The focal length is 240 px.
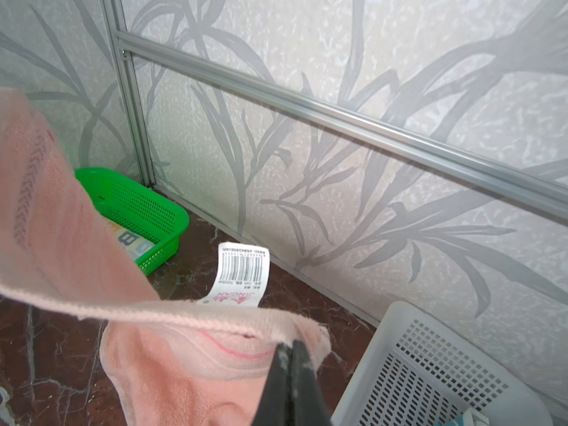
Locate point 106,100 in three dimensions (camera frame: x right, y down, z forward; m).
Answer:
(-0.480, -0.286, 0.661)

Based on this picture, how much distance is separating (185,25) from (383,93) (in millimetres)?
436

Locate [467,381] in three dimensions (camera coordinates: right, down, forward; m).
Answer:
(0.340, 0.292, 0.438)

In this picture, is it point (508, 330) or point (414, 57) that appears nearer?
point (414, 57)

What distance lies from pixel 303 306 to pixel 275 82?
1.494 ft

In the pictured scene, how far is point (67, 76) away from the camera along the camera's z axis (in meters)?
0.576

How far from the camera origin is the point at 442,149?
1.181 ft

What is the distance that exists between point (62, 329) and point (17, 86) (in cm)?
48.2

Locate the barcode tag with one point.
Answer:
(241, 273)

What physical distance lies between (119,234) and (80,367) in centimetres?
27.9

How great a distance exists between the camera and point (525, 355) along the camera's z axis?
438 millimetres

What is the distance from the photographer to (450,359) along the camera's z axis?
0.449 m

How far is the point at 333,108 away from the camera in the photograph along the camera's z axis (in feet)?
1.365

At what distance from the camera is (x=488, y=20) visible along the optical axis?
0.944 feet

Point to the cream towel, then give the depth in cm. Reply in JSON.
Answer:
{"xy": [132, 239], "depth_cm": 59.6}

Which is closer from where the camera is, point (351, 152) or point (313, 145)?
point (351, 152)

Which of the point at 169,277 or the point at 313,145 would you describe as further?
the point at 169,277

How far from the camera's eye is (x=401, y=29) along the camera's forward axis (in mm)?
334

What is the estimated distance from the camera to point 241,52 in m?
0.475
